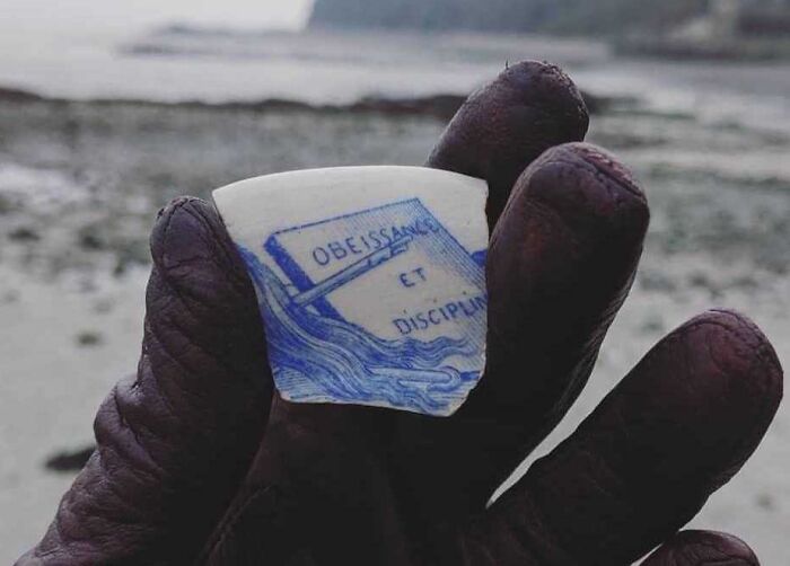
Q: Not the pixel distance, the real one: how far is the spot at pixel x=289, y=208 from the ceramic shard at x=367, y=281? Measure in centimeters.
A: 1.6 cm
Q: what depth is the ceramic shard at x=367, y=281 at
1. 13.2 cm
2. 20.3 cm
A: 2
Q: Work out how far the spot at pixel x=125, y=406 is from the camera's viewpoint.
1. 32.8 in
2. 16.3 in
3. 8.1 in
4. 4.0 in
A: 3
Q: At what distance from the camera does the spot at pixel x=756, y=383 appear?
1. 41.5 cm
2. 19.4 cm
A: 2
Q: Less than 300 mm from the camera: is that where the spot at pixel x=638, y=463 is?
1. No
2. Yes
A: 2
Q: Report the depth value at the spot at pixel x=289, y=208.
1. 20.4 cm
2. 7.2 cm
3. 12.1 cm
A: 1
